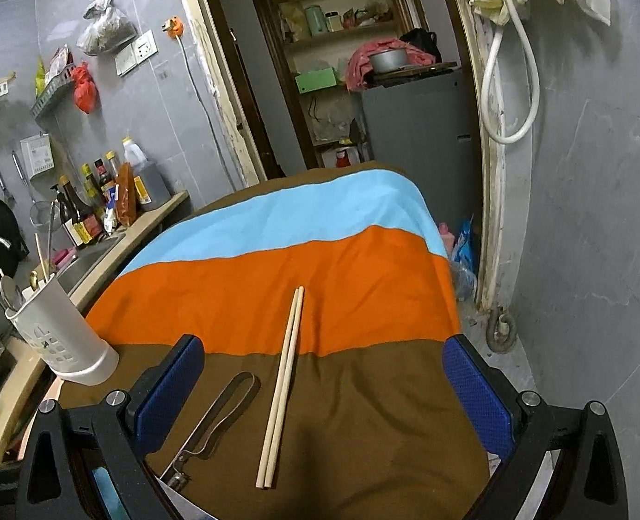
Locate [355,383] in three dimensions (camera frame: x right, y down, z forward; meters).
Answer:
(0.025, 0.086, 0.184)

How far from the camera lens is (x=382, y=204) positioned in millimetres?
361

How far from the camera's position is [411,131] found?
0.98 m

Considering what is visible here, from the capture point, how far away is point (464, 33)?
0.51 metres

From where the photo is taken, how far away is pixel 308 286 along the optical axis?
0.29 m

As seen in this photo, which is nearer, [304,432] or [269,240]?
[304,432]

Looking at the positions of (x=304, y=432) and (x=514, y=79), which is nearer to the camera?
(x=304, y=432)

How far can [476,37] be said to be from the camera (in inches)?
18.51

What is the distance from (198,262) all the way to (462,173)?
42.99 inches

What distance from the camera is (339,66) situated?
162.9cm

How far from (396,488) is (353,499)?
0.03 m

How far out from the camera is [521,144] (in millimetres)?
595

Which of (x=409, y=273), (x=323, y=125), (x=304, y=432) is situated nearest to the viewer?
(x=304, y=432)

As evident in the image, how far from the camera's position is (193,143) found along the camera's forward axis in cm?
73.5

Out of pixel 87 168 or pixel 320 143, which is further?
pixel 320 143

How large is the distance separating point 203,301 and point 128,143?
70.8 centimetres

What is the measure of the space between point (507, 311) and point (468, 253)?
29.7 centimetres

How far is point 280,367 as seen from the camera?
0.673 ft

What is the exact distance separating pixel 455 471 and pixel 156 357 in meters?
0.29

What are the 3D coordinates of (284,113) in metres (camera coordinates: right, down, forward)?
(-0.244, -1.005, 1.768)

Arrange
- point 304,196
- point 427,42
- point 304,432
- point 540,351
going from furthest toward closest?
point 427,42
point 540,351
point 304,196
point 304,432

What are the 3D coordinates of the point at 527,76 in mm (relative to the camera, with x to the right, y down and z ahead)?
(535, -470, 464)

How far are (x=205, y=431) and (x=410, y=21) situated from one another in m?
2.06
